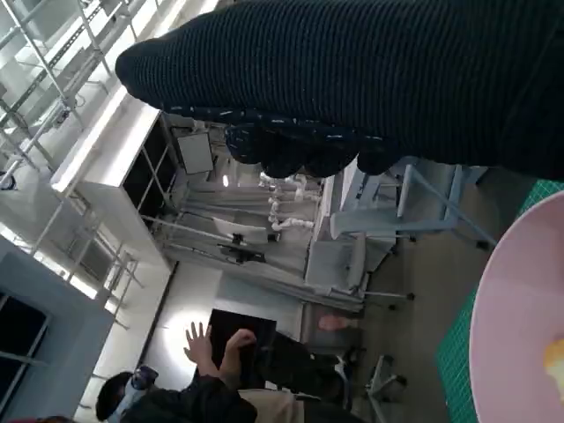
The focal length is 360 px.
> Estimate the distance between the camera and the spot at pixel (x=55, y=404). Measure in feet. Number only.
9
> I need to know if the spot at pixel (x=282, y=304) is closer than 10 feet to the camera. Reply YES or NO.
NO
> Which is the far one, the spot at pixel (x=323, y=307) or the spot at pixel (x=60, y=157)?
spot at pixel (x=323, y=307)
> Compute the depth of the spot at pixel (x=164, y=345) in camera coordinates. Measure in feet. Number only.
14
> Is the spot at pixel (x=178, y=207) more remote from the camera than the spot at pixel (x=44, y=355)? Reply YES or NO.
YES
